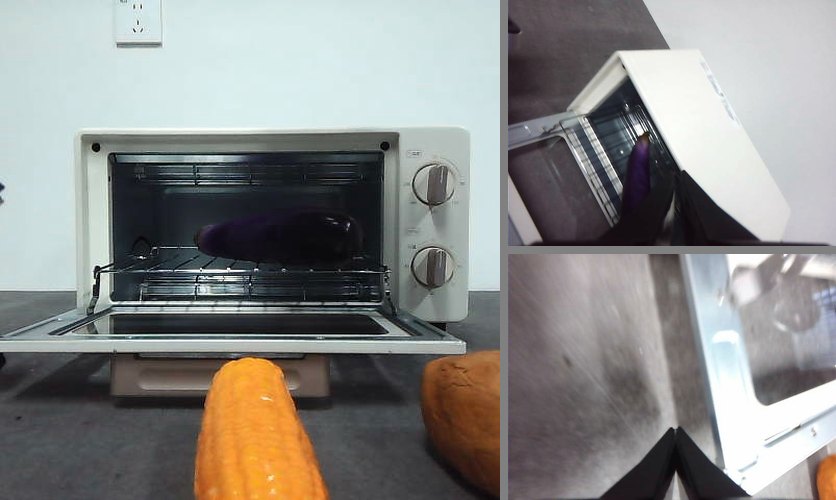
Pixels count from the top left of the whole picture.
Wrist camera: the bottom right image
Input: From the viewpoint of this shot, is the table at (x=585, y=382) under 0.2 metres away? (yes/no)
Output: Yes
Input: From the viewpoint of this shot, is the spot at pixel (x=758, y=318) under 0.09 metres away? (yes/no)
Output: No
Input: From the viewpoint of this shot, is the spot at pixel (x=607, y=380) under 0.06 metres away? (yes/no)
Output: No
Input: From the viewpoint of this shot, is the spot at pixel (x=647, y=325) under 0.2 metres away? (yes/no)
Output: Yes
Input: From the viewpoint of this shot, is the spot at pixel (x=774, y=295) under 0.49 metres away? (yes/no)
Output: Yes
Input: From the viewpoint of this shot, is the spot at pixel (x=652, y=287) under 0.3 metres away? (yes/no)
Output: Yes
